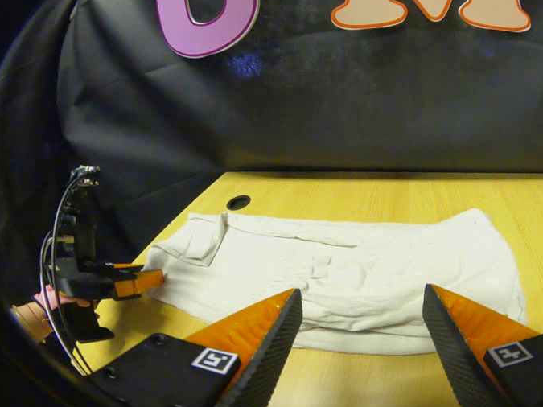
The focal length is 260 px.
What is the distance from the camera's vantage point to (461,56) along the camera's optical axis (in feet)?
0.779

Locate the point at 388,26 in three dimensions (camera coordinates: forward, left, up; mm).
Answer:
(254, -139, 285)

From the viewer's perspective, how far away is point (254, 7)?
296 mm

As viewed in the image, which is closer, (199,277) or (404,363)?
(404,363)

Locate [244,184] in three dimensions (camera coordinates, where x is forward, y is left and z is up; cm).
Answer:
(59.3, 6.2, 4.8)

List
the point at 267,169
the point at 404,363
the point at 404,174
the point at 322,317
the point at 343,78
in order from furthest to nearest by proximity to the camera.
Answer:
the point at 267,169 → the point at 404,174 → the point at 343,78 → the point at 322,317 → the point at 404,363

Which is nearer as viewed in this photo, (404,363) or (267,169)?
(404,363)

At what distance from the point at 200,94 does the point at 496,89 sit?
536 mm

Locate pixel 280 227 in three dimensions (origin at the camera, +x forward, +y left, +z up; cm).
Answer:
(43.5, -1.4, -4.5)

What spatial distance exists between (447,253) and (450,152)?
22.3cm

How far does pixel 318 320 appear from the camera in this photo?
27.0 cm

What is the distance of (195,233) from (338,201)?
282 millimetres

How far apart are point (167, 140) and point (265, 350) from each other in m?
0.600

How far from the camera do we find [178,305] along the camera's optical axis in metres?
0.356

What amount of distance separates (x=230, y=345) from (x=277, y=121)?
0.430 m

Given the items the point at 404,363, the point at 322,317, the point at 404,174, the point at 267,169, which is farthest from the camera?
the point at 267,169

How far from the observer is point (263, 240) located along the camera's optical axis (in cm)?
42.3

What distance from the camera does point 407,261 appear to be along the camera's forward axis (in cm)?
30.0

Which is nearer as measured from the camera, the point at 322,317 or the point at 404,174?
the point at 322,317

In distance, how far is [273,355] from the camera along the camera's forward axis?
101mm

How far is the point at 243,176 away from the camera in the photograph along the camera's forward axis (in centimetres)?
62.8

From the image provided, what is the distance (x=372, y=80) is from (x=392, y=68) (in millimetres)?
38

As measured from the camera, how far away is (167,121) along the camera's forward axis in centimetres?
54.2
